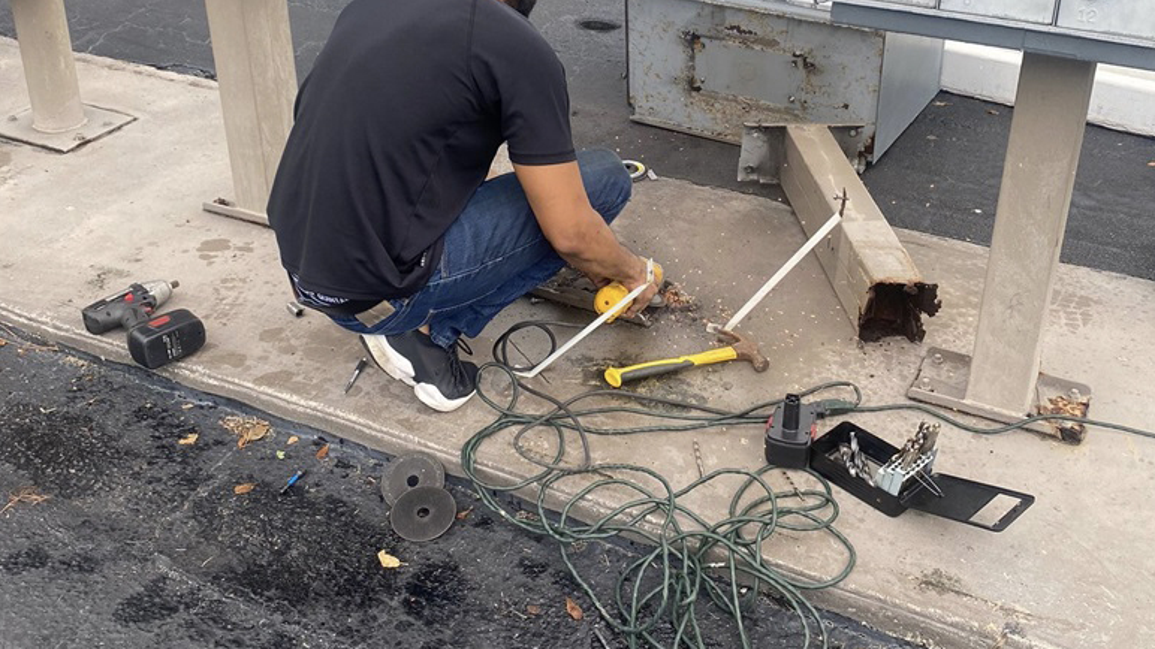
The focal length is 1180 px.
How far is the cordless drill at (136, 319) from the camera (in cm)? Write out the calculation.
Edge pixels: (85, 327), (178, 283)
Actual size: about 29.9 cm
Size in the image = sqrt((178 - 85)^2 + (327 - 283)^2) = 103 px
Distance from the camera = focal length * actual size / size in the image = 1180 * 29.9 / 103 = 342.5 cm
